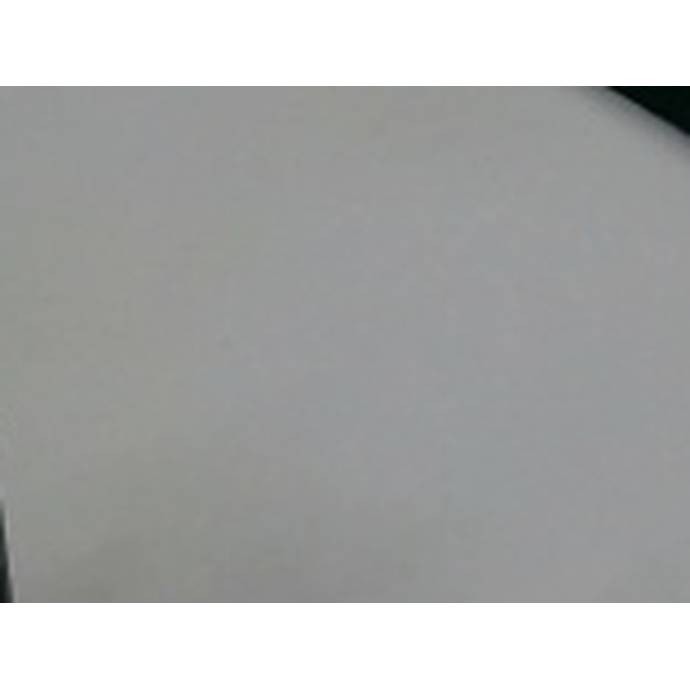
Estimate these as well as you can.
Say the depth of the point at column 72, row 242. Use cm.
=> Roughly 23.5 cm.
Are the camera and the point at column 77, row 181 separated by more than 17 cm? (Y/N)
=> Y
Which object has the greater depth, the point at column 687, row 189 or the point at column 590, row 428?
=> The point at column 687, row 189, by depth.
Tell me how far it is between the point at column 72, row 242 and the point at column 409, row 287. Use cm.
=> About 8.2 cm, straight-line.
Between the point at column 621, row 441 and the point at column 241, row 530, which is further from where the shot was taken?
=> The point at column 621, row 441 is the more distant one.
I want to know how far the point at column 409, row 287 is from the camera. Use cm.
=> Looks like 24.2 cm.
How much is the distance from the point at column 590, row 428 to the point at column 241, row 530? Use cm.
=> That's roughly 8.4 cm.
